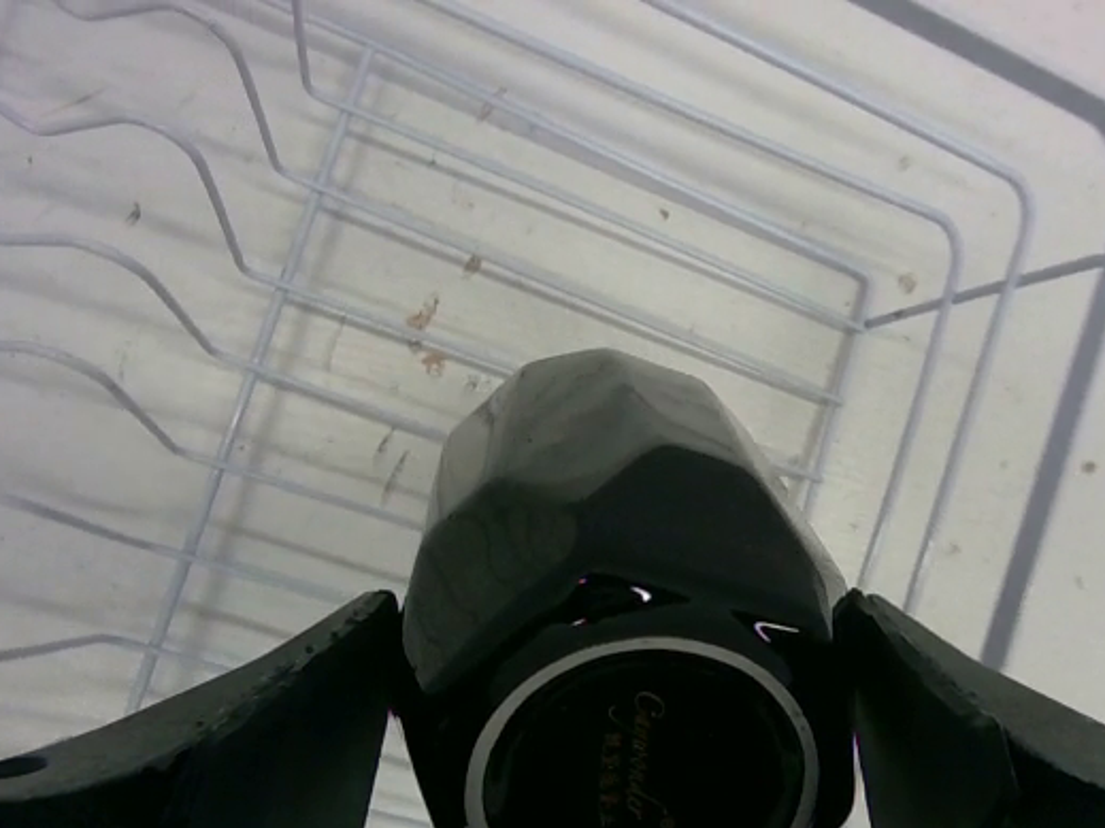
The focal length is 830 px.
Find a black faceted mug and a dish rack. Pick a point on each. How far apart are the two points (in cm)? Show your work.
Black faceted mug: pixel (624, 718), depth ≈ 11.1 cm
Dish rack: pixel (473, 192), depth ≈ 28.9 cm
Gap in the image plane ≈ 15.3 cm
Depth gap = 28.9 - 11.1 = 17.8 cm
Straight-line distance = √(gap in the image plane² + depth gap²) = √(15.3² + 17.8²) = 23.5 cm
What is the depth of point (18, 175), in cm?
25.9
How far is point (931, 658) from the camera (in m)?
0.107
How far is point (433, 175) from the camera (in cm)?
28.6
